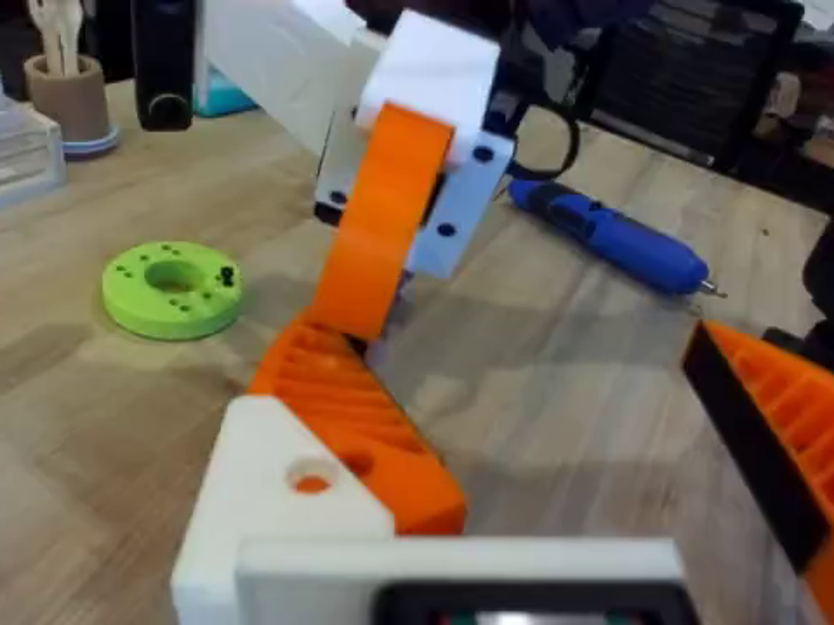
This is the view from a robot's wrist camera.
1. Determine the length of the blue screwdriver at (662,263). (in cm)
22.9 cm
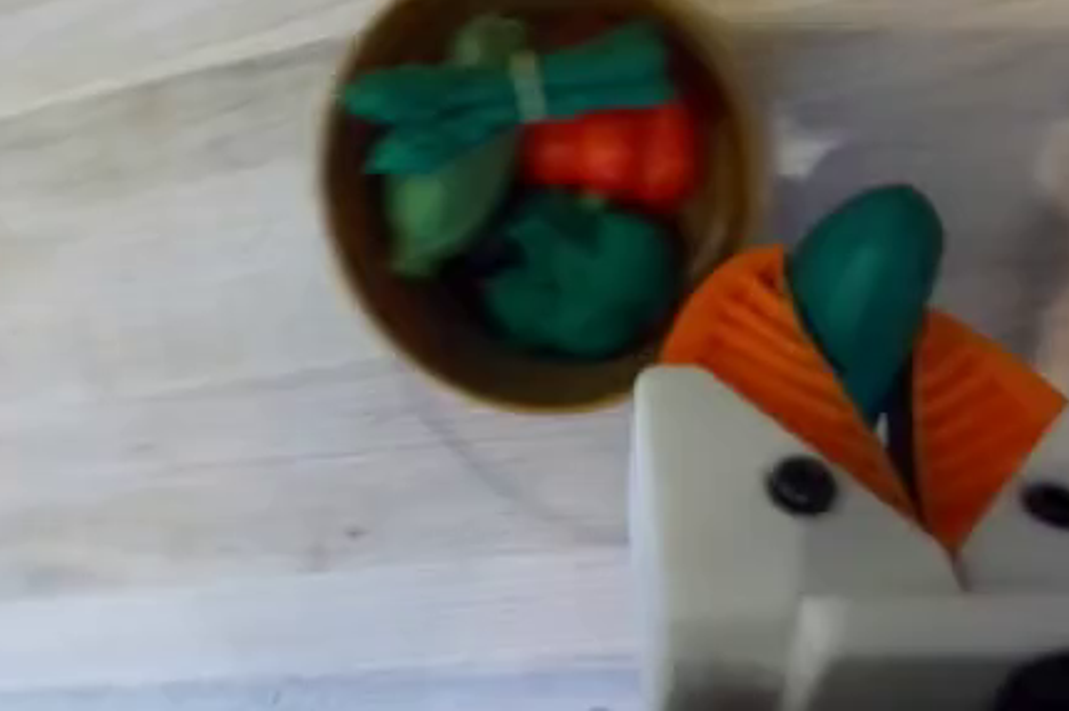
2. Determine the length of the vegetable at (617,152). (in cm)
5.9 cm
